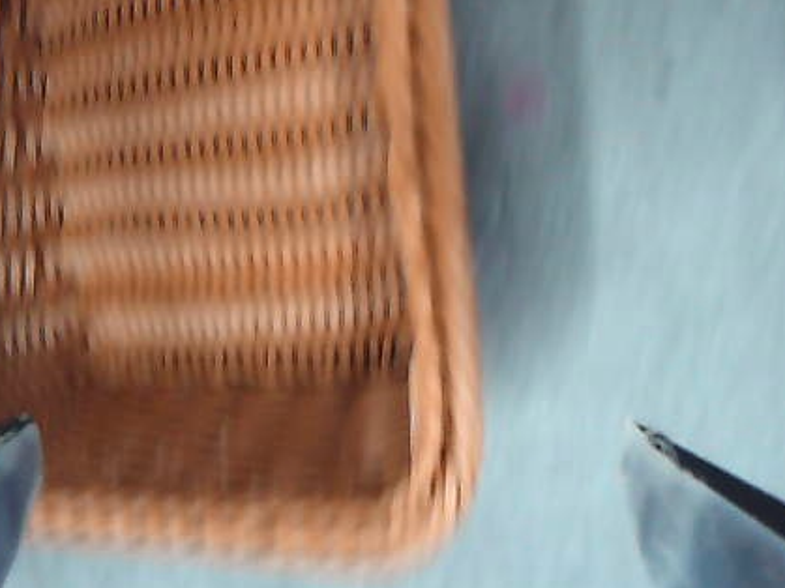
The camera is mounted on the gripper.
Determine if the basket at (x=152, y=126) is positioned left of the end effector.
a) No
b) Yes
b
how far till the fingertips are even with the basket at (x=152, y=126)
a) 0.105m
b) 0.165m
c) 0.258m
b
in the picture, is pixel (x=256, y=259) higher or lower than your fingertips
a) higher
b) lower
a
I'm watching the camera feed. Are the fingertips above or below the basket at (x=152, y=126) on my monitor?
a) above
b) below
b
